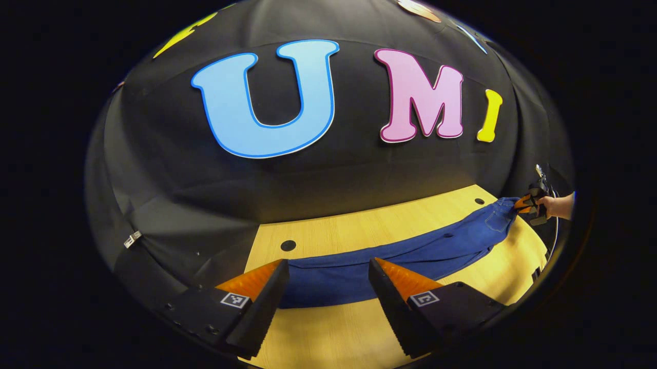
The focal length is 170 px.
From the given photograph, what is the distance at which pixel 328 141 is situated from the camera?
383mm

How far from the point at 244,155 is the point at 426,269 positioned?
2.054 feet

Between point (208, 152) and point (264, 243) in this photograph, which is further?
point (264, 243)

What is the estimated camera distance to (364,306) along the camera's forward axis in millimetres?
315

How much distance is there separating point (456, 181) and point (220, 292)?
828 millimetres

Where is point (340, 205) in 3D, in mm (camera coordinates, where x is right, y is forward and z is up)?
(43, 560, -69)

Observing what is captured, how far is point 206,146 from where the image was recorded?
0.321 meters

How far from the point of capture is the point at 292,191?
48.4 centimetres

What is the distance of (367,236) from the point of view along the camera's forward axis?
0.529 m

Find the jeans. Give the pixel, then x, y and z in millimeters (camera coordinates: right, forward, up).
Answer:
(410, 251), at (265, 441, -232)

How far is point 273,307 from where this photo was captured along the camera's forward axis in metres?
0.085

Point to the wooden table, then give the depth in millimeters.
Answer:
(359, 225), 574 millimeters

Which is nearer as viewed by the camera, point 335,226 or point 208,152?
point 208,152

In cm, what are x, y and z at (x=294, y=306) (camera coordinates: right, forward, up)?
(-9.0, 32.8, -36.9)

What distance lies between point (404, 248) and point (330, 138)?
0.432 m

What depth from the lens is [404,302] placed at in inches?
2.62

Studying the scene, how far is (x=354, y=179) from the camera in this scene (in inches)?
19.02
